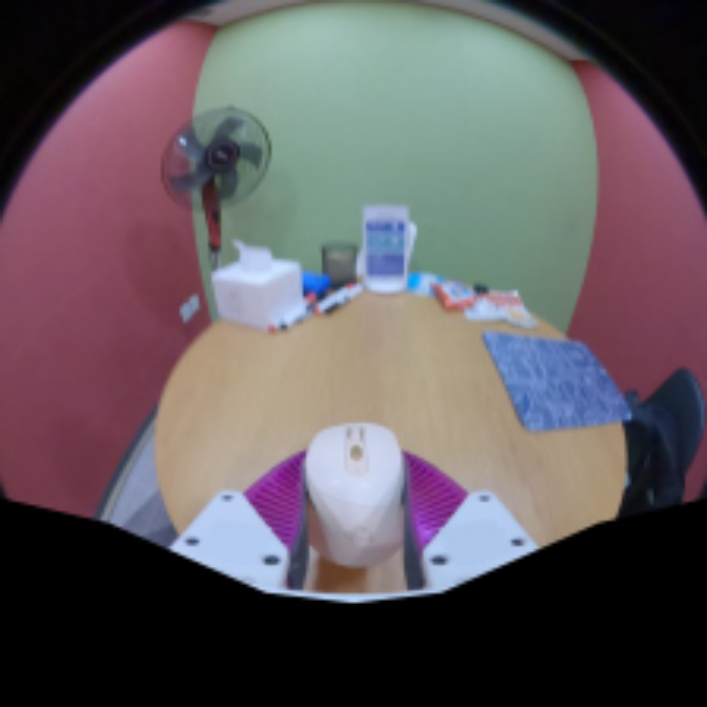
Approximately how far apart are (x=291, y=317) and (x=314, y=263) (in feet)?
3.331

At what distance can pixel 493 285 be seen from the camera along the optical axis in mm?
1387

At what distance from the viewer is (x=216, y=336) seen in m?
0.469

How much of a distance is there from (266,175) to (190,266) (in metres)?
0.679

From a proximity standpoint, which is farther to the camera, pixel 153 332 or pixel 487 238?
pixel 487 238

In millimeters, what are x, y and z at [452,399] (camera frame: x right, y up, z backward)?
(132, -62, -351)

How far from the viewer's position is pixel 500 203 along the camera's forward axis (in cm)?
111.7

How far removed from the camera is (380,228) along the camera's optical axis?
566 mm

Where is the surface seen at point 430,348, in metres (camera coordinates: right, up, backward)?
(0.128, 0.006, -0.449)

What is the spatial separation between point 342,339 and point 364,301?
0.160m

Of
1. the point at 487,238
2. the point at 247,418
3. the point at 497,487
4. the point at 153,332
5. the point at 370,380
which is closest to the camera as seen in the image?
the point at 497,487

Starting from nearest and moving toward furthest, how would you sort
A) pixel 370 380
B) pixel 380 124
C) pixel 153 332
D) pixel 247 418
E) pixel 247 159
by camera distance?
pixel 247 418 < pixel 370 380 < pixel 247 159 < pixel 380 124 < pixel 153 332

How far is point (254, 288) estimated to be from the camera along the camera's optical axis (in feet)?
1.459

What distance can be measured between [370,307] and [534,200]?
1276 mm

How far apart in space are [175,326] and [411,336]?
54.02 inches

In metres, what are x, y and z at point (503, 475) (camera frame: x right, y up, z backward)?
(0.164, -0.134, -0.249)

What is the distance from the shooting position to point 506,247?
125.0 cm

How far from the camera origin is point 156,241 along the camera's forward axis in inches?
39.58

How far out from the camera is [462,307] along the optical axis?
572 millimetres

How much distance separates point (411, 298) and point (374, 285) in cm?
9.3

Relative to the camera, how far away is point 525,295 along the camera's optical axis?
1.390 metres

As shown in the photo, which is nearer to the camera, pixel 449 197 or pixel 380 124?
pixel 380 124

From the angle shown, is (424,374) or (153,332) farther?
(153,332)
